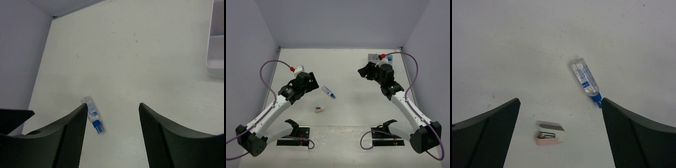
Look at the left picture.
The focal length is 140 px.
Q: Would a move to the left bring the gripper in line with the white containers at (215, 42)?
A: No
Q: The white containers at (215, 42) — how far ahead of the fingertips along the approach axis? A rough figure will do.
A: I'd say 12 centimeters.
